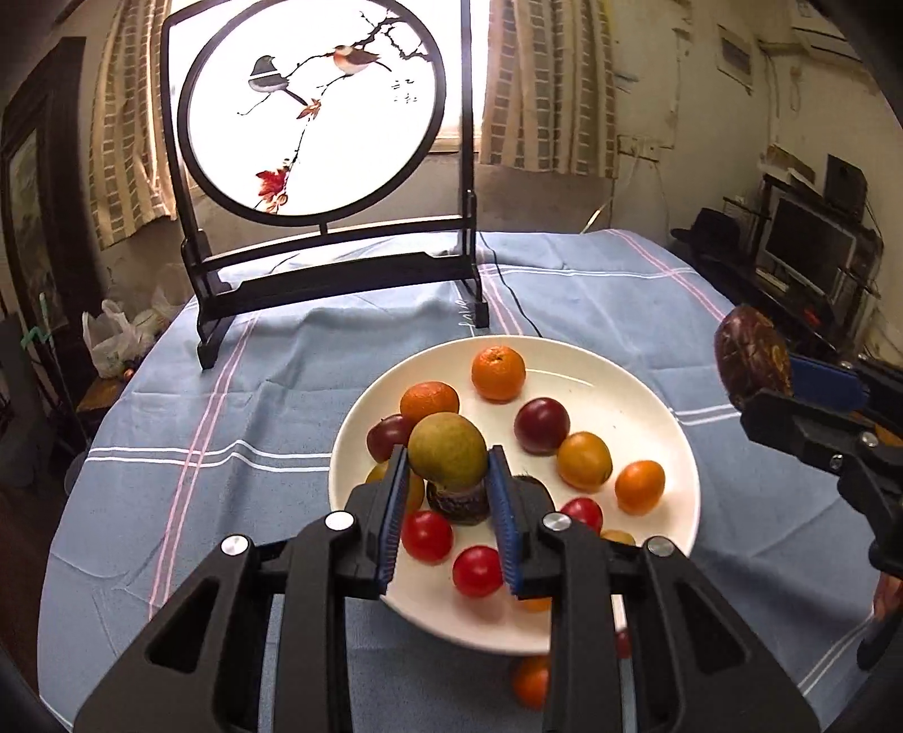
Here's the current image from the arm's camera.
Suppose the gripper picks items starting from the bottom of the frame and working up. Which of the orange fruit near column 496, row 370 or the red tomato near column 478, row 568 does it pick second? Answer: the orange fruit
Should a planner that only sees the right half of the picture be able to grasp the white plate near column 606, row 400? Answer: yes
After a vertical flip (top swapped with bottom), which half of the image would the part of the white plate near column 606, row 400 be in, right or left? Answer: right
